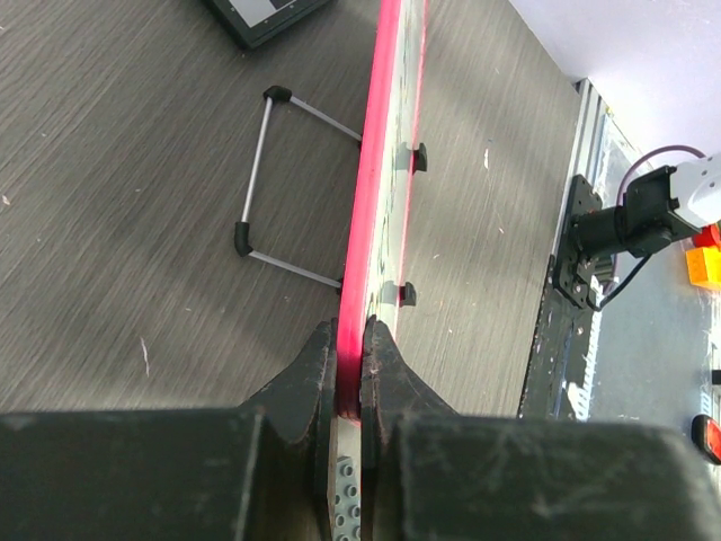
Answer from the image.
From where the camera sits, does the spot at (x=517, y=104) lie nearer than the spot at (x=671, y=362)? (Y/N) Y
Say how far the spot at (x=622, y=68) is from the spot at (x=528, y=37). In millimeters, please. About 189 millimeters apart.
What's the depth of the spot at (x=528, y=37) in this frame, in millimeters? Somewhere near 722 millimeters.
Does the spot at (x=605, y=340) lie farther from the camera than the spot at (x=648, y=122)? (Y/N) N
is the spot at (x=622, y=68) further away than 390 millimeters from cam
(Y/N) Y
